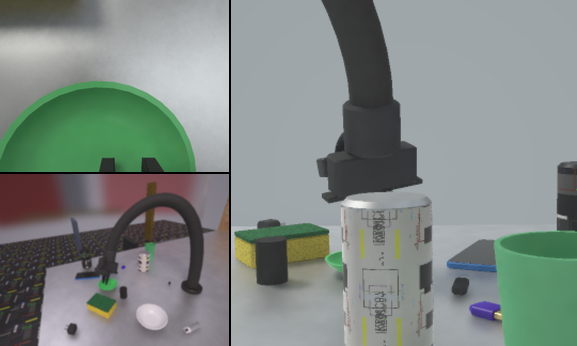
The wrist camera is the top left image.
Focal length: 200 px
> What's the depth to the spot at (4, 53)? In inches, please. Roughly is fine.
4 inches
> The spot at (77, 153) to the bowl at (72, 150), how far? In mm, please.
3 millimetres
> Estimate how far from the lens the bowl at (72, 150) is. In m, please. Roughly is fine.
0.11 metres
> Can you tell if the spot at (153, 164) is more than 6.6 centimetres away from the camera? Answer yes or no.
Yes
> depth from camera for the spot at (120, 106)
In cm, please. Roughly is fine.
10 centimetres
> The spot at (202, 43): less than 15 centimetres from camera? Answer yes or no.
Yes
